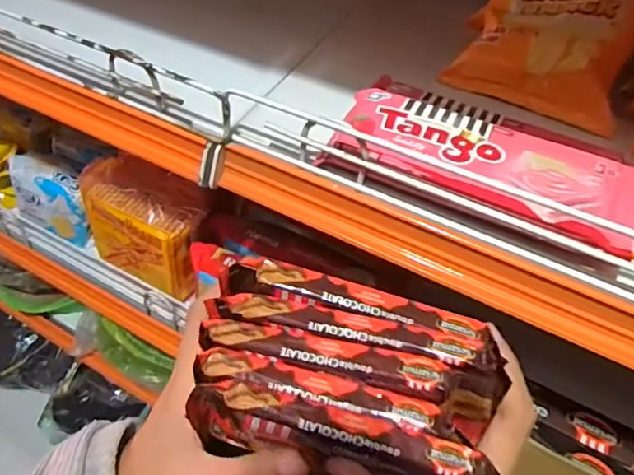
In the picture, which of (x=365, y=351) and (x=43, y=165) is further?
(x=43, y=165)

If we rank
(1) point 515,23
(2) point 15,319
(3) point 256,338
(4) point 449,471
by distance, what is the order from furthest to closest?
(2) point 15,319
(1) point 515,23
(3) point 256,338
(4) point 449,471

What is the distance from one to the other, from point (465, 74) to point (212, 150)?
21.2 cm

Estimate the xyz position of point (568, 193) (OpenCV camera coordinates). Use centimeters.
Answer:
(13.9, -2.6, 32.3)

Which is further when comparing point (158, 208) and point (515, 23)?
point (158, 208)

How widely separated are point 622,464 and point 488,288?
0.691ft

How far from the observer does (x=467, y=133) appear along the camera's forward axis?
352 mm

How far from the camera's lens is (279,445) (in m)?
0.257

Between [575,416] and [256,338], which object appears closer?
[256,338]

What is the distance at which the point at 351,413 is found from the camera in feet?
0.813

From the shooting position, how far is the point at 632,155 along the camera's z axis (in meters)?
0.395

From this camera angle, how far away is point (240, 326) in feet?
0.910

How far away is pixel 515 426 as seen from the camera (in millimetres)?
270

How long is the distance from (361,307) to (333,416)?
53 mm

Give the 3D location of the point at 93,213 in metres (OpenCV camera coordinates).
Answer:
(-0.248, -0.026, 0.562)

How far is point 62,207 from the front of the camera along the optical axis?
0.603 meters

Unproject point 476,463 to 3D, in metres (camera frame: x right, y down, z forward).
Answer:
(0.065, 0.094, 0.245)

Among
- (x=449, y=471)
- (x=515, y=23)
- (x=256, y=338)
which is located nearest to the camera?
(x=449, y=471)

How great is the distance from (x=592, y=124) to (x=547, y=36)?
0.071 meters

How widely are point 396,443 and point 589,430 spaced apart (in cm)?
32.9

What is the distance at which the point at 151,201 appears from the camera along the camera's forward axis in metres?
0.528

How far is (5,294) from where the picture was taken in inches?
30.10

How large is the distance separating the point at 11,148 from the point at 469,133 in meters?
0.596
